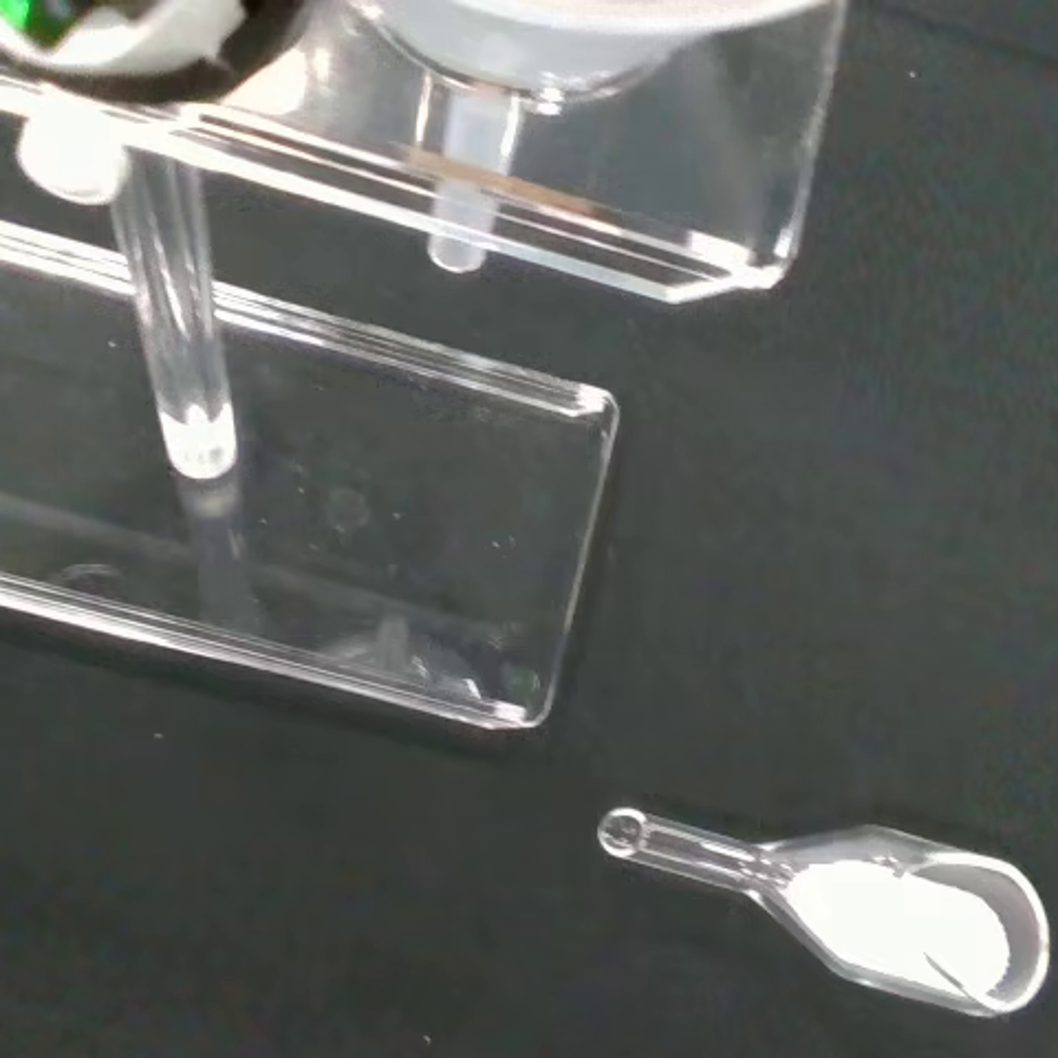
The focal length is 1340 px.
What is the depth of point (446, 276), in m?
0.38
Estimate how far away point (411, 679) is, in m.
0.33
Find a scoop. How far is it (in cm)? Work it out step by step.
Pixel: (882, 909)
Edge pixels: (597, 827), (1051, 957)
Size in the image = sqrt((1051 - 597)**2 + (957 - 827)**2) = 472 px
Actual size ~ 10.9 cm
Distance = focal length * actual size / size in the image = 1340 * 10.9 / 472 = 30.9 cm
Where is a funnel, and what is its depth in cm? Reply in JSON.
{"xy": [552, 42], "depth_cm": 14.4}
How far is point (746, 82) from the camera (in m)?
0.18
